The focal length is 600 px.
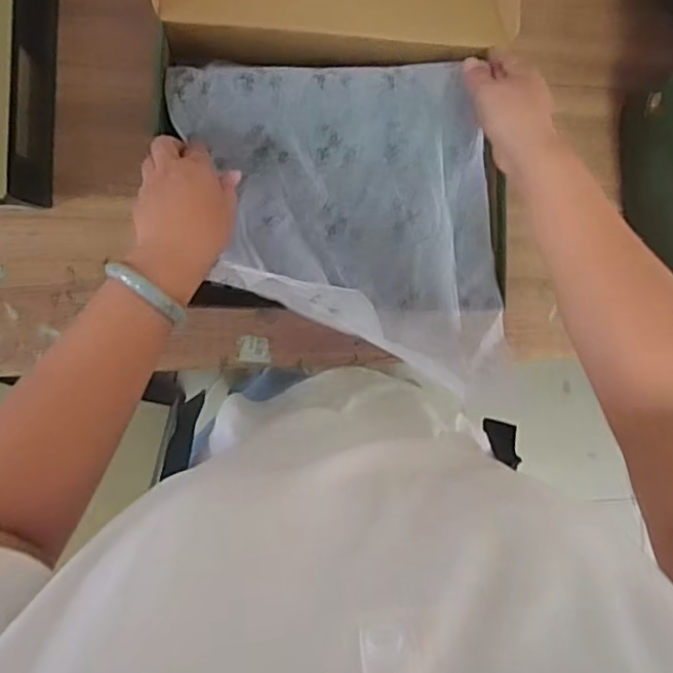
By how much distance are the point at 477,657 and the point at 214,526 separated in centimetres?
10.6

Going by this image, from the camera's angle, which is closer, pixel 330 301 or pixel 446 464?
pixel 446 464

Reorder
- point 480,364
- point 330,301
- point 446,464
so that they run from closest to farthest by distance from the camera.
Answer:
point 446,464 → point 330,301 → point 480,364

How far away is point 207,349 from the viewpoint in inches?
25.48

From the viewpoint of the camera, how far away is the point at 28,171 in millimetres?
524

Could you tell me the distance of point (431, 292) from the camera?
542 millimetres

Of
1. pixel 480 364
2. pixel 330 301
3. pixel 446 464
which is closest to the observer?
pixel 446 464

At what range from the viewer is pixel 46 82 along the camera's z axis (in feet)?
1.846

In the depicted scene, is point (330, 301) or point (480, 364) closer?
point (330, 301)

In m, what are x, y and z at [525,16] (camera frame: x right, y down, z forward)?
(0.239, -0.405, 0.694)

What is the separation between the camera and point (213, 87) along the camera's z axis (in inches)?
19.76

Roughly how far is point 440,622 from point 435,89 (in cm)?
43.2

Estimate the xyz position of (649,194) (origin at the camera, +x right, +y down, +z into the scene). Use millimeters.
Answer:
(348, -164, 649)

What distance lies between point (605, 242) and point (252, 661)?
0.312 meters

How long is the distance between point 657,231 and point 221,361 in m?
0.488

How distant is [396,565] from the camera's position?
24.8cm

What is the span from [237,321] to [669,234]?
464 millimetres

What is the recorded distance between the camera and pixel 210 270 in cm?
43.6

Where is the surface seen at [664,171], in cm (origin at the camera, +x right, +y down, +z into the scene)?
(34.8, -18.1, 61.7)

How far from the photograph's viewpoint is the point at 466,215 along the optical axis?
1.800 feet

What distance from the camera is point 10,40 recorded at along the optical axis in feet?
1.526

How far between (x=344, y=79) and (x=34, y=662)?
1.469 feet
